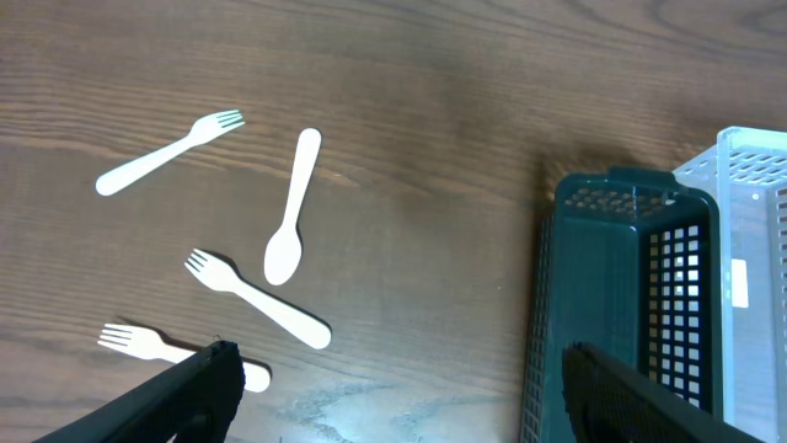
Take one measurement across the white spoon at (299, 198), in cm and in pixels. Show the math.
Real size ≈ 16.2 cm
Endpoints: (274, 285), (319, 131)
Size in pixels = √((319 - 274)² + (285 - 131)²) = 160 px
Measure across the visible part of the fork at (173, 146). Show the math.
Real size ≈ 16.2 cm
Endpoints: (96, 188), (239, 112)
Size in pixels = √((239 - 96)² + (188 - 112)²) = 162 px
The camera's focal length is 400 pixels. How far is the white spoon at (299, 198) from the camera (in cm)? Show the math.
Depth = focal length × real size / size in pixels = 400 × 16.2 / 160 = 40.5 cm
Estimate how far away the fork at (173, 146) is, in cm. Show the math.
Depth = focal length × real size / size in pixels = 400 × 16.2 / 162 = 40.0 cm
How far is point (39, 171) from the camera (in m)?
0.41
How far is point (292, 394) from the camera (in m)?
0.37
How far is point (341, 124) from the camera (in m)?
0.42
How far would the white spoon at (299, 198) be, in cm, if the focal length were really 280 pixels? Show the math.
Depth = focal length × real size / size in pixels = 280 × 16.2 / 160 = 28.4 cm
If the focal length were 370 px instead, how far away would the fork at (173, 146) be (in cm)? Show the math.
Depth = focal length × real size / size in pixels = 370 × 16.2 / 162 = 37.0 cm
